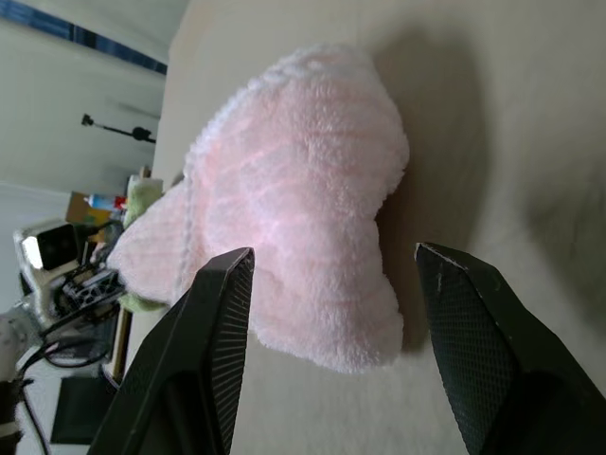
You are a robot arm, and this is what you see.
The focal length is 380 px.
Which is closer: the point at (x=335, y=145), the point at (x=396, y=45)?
point at (x=335, y=145)
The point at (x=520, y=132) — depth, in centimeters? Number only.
11.2
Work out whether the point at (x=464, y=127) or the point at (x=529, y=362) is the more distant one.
point at (x=464, y=127)
